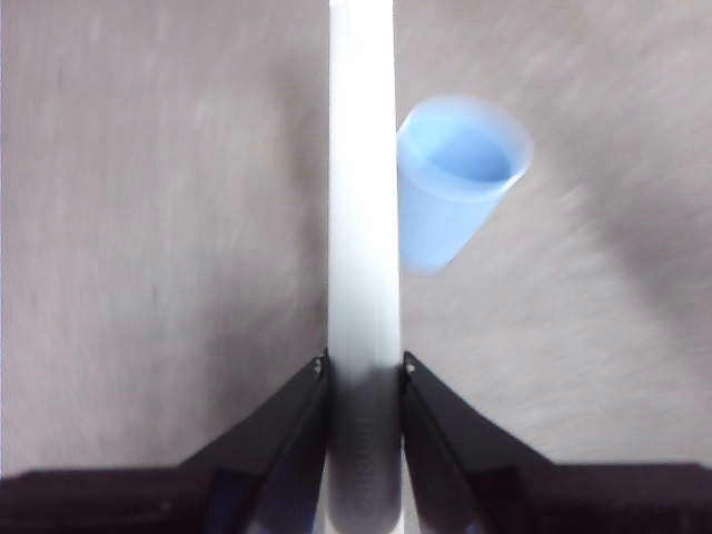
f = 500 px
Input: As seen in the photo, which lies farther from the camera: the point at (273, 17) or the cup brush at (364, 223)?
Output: The more distant is the point at (273, 17).
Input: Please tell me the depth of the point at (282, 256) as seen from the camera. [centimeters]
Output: Roughly 38.6 cm.
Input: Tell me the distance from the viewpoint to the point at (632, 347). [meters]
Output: 0.387 m, roughly.
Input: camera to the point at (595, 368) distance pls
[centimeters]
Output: The point at (595, 368) sits about 37.2 cm away.
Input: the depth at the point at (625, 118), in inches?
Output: It's 22.1 in away.
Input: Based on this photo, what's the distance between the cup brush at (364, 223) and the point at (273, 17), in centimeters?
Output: approx 53.6 cm
